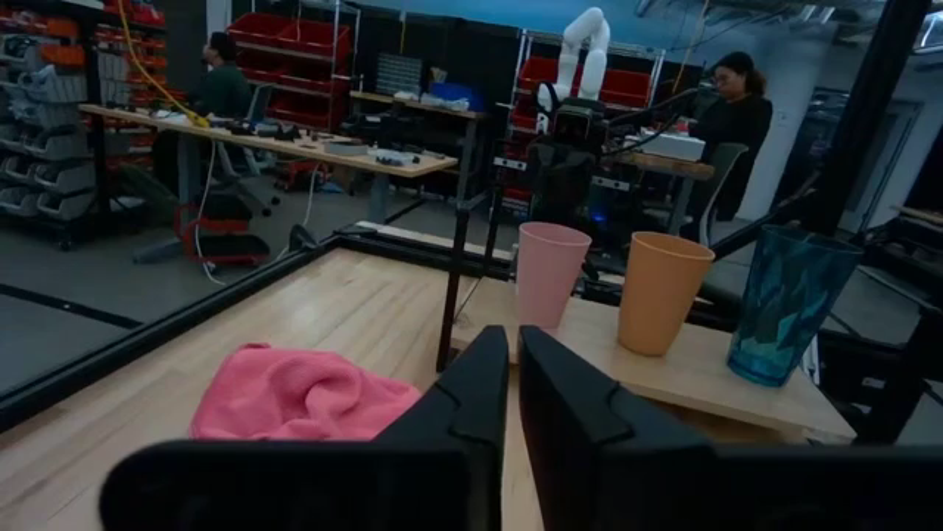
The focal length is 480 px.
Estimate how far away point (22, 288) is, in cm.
201.7
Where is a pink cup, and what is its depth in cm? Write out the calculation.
Position in the image: (554, 245)
Edge pixels: (518, 274), (577, 277)
Size in pixels = sqrt((577 - 518)^2 + (277 - 274)^2) = 59 px
Real size: about 6.5 cm
Distance from the camera = focal length * real size / size in pixels = 480 * 6.5 / 59 = 52.9 cm
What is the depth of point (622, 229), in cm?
275.0
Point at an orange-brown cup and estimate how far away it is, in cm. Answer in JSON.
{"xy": [669, 263], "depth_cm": 47.9}
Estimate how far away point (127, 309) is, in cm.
199.7
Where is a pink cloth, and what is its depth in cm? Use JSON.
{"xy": [283, 393], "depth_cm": 40.0}
